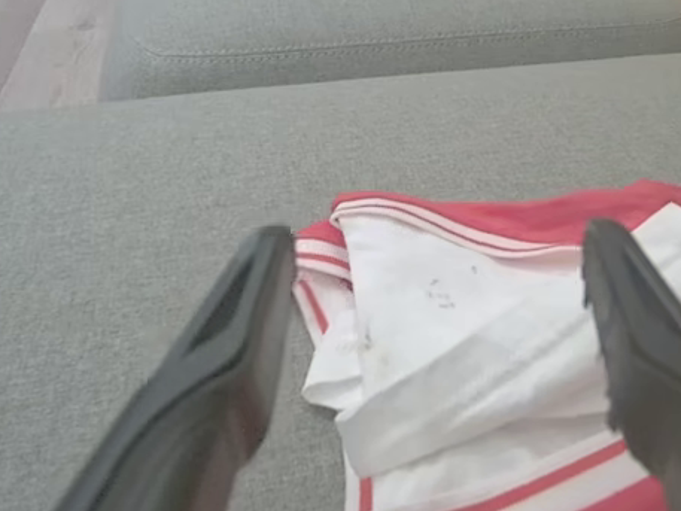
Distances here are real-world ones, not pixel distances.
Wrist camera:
Prompt: how far the spot at pixel [580, 185] from the spot at pixel [502, 422]
Response: 0.159 m

Prompt: From this vantage point, how far off is the spot at pixel [96, 395]?
Response: 0.249 m

Prompt: nearer the camera? the spot at pixel [145, 282] or the spot at pixel [677, 230]
Response: the spot at pixel [677, 230]

